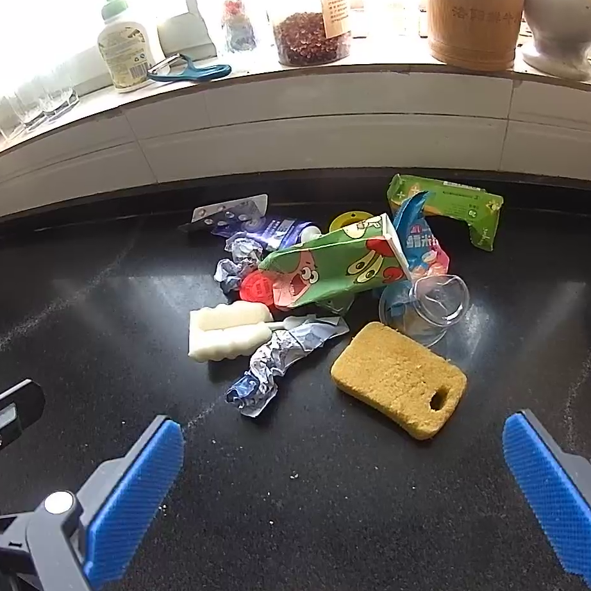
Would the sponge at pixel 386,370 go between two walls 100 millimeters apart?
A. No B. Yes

B.

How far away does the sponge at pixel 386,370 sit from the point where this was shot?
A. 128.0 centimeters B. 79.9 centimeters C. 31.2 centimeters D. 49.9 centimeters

C.

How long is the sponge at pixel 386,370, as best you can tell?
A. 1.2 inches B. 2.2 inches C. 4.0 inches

C.

